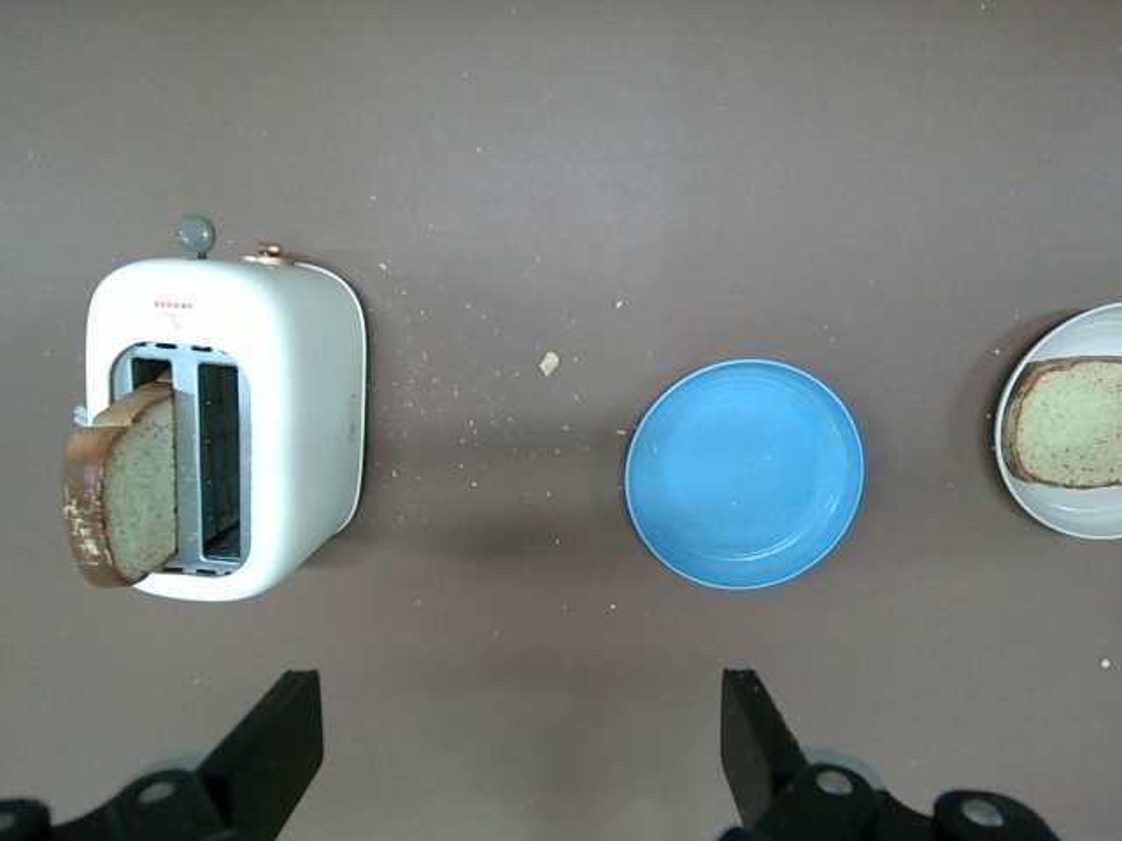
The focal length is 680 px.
Q1. If a spotlight crossed the photo starting at the right edge, would it light the toaster at column 258, row 333 after or before lighting the centre?
[1] before [2] after
A1. [2] after

Q2. A curtain is raised over the photo from its bottom edge. Which of the bread slice at column 118, row 477 or the toaster at column 258, row 333 gets covered first?
[1] the toaster [2] the bread slice
A2. [2] the bread slice

Q3. Would the bread slice at column 118, row 477 be in the half of this photo touching the neighbouring image if the neighbour went on the right?
[1] no [2] yes
A3. [1] no

Q4. A vertical line starts at the photo's centre and slides sideways. To reach a side edge without ever crossing the toaster at column 258, row 333, which way should it slide, left or right?
[1] left [2] right
A4. [2] right

Q5. Which would use up more space in a suitcase: the blue plate at column 745, row 459 or the bread slice at column 118, row 477?
[1] the bread slice [2] the blue plate
A5. [2] the blue plate

Q6. In a NumPy image array indexed as img[row, col] with row 0 at the top, is the row index of the bread slice at column 118, row 477 larger than that of the toaster at column 258, row 333?
[1] no [2] yes
A6. [2] yes

